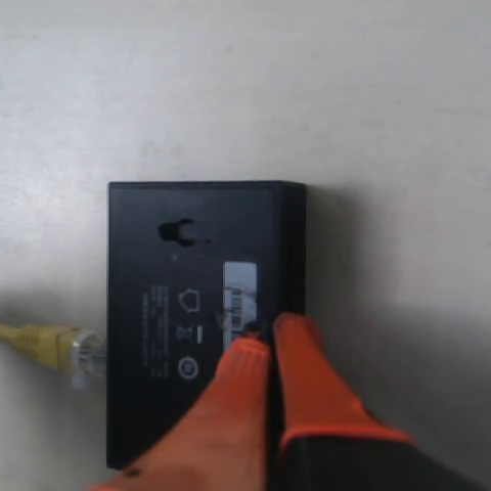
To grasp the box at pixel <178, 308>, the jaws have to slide left.
